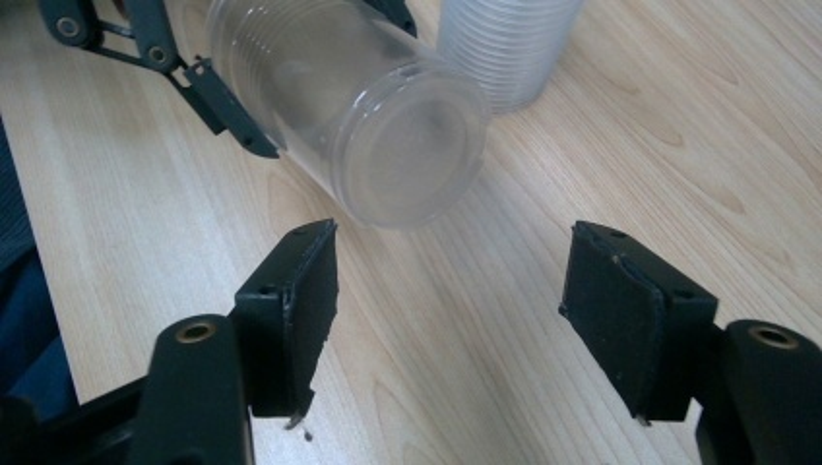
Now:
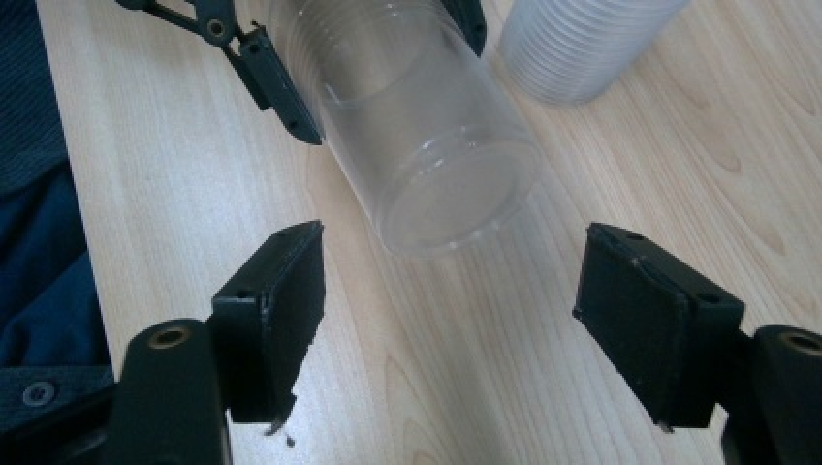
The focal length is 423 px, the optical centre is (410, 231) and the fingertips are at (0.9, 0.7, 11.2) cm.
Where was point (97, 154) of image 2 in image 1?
[63, 232]
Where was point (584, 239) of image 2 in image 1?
[568, 237]
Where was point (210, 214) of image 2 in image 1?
[179, 270]
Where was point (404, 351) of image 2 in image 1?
[391, 373]
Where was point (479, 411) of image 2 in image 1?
[478, 423]
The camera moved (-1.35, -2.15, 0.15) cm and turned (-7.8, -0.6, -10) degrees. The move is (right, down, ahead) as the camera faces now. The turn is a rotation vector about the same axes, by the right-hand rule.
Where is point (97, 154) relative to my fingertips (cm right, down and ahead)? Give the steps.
Same point in image 1: (63, 232)
Lens distortion: small
Without the rotation = (63, 232) rotated by (7.8, 0.6, 10) degrees = (74, 114)
Disparity in y = 114 - 154 = -40 px
Pixels from centre = 114 - 231 = -117 px
Depth = (focal length × move down - pixels from centre × move ahead) / disparity = (423 × (-2.15) - (-117) × 0.15) / (-40) = (-909.45 - (-17.55)) / (-40) = -891.9 / (-40) = 22.3 cm
Right of the camera ≈ -16.7 cm
Down from the camera ≈ -4.1 cm
From the fingertips = (right, down, depth) - fingertips = (-16.7, -4.1, 22.3) - (0.9, 0.7, 11.2) = (-17.6, -4.8, 11.1) cm
Between the fingers? no
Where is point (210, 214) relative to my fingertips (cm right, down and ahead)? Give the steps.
Same point in image 1: (179, 270)
Lens distortion: small
Without the rotation = (179, 270) rotated by (7.8, 0.6, 10) degrees = (186, 172)
Disparity in y = 172 - 214 = -42 px
Pixels from centre = 172 - 231 = -59 px
Depth = (focal length × move down - pixels from centre × move ahead) / disparity = (423 × (-2.15) - (-59) × 0.15) / (-42) = (-909.45 - (-8.85)) / (-42) = -900.6 / (-42) = 21.4 cm
Right of the camera = (x - centre x) × depth / focal length = (210 - 410) × 21.4 / 423 = -10.1 cm
Down from the camera = (y - centre y) × depth / focal length = (214 - 231) × 21.4 / 423 = -0.9 cm
From the fingertips = (right, down, depth) - fingertips = (-10.1, -0.9, 21.4) - (0.9, 0.7, 11.2) = (-11.0, -1.6, 10.2) cm
Between the fingers? no
